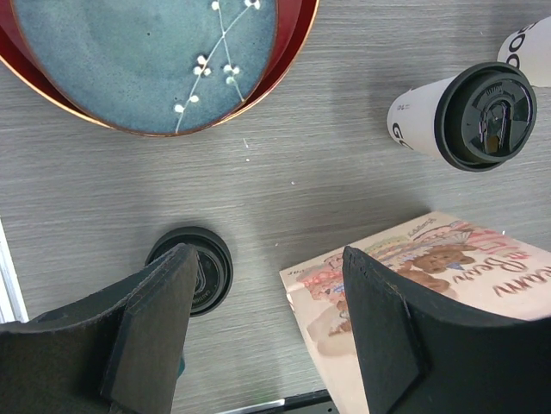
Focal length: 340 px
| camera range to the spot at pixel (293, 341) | 42.6cm |
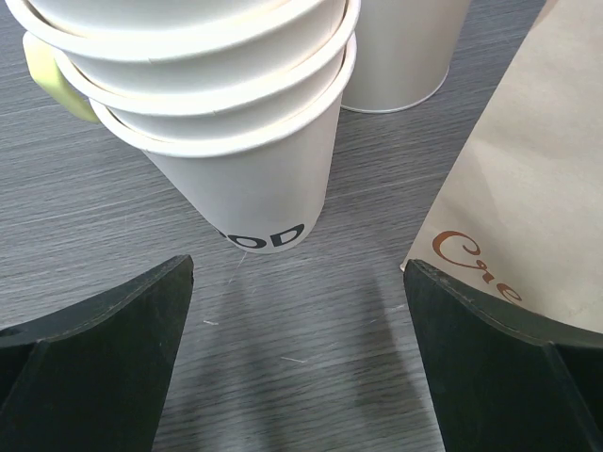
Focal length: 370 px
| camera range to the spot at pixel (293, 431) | 16.7cm |
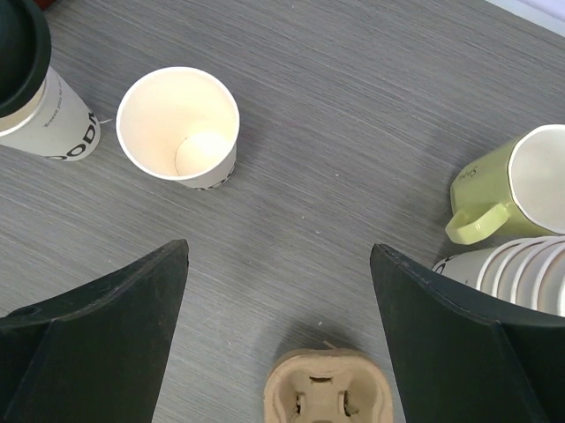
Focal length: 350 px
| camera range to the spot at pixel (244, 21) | 38.3cm |
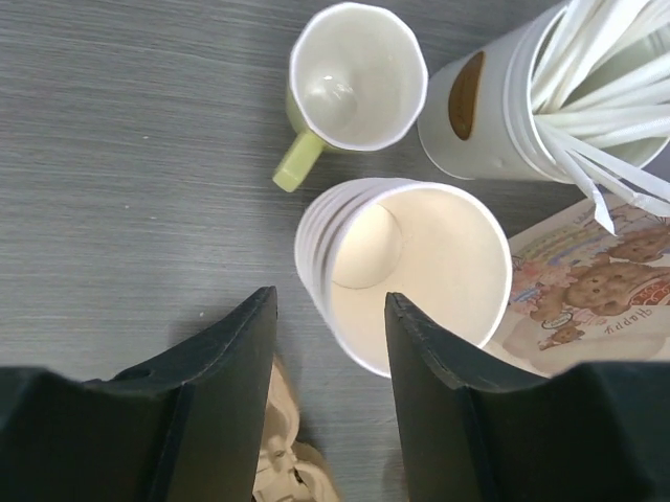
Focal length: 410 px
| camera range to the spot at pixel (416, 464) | 9.2cm |
